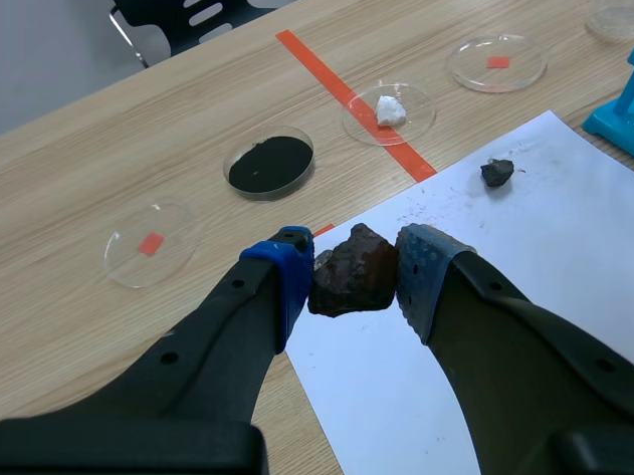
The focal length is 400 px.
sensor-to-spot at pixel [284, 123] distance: 418mm.
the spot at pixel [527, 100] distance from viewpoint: 369mm.
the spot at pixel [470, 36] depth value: 442mm.
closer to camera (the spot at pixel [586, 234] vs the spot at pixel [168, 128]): The spot at pixel [586, 234].
